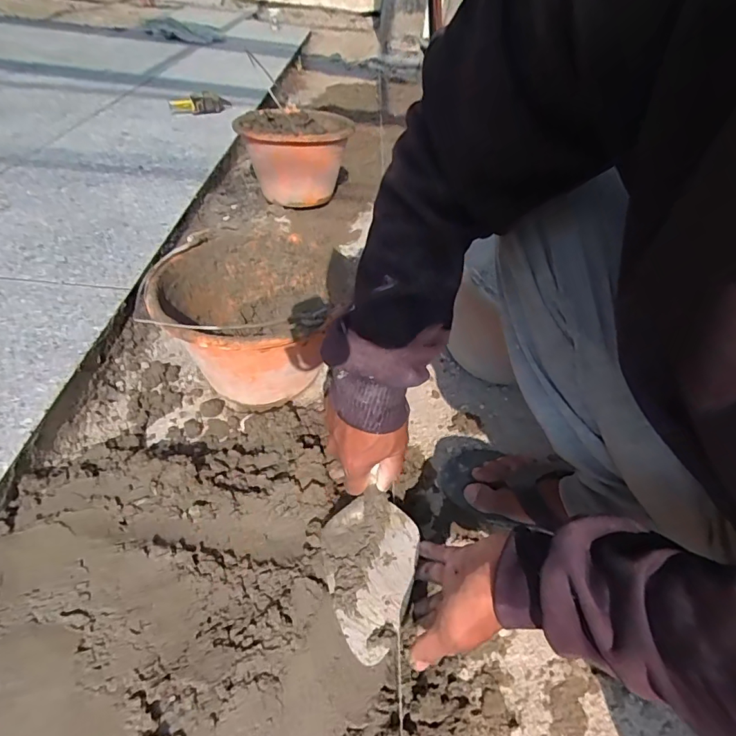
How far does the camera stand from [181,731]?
336 millimetres

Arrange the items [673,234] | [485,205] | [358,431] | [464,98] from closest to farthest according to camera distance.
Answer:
[673,234]
[464,98]
[485,205]
[358,431]

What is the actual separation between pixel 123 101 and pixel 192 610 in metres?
1.60

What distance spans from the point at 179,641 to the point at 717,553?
43.4 centimetres

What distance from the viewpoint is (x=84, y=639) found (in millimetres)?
373

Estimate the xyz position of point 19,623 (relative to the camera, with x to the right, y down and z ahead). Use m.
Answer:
(-0.285, 0.209, 0.376)

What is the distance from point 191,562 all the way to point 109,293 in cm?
46.9

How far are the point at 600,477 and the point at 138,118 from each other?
1502mm

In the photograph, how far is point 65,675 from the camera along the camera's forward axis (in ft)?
1.16

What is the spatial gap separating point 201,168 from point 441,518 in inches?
38.64

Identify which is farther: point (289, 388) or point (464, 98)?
point (289, 388)

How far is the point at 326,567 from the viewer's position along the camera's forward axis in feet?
1.40

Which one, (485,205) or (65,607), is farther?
(65,607)

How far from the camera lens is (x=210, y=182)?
3.464 ft

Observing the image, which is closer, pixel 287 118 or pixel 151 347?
pixel 151 347

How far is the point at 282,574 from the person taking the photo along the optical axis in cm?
41.8

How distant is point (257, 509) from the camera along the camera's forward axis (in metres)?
0.47

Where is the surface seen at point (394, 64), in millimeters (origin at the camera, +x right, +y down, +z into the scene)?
(129, -1467, 2224)

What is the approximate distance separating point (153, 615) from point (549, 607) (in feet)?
1.04

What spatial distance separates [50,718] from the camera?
0.34 meters

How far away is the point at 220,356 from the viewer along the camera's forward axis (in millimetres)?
521

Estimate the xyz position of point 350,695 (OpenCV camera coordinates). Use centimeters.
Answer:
(-1.4, 26.0, 36.6)

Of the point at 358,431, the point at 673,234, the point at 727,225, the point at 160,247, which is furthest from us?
the point at 160,247
